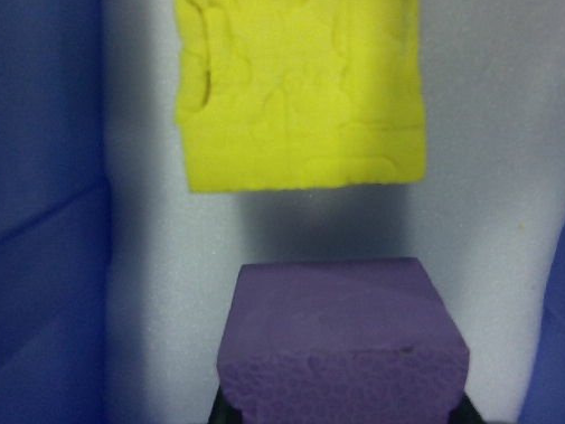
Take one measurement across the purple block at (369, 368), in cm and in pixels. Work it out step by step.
True span: about 6.0 cm
Edge pixels: (218, 368), (467, 368)
Span in pixels = 467 - 218 = 249 px
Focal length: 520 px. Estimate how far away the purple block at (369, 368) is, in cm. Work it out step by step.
Distance from the camera = focal length * true span / span in pixels = 520 * 6.0 / 249 = 12.5 cm
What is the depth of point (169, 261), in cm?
22.9
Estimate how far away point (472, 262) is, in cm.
22.5
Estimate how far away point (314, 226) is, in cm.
22.3
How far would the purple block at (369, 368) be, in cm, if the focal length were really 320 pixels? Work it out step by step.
Distance from the camera = focal length * true span / span in pixels = 320 * 6.0 / 249 = 7.7 cm
